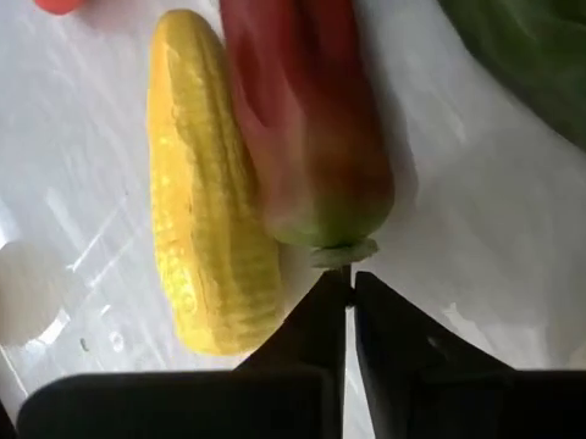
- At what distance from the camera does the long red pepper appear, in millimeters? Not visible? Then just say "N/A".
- About 107 mm
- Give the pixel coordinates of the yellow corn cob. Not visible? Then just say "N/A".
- (205, 194)
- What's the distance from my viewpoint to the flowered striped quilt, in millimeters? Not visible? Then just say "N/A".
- N/A
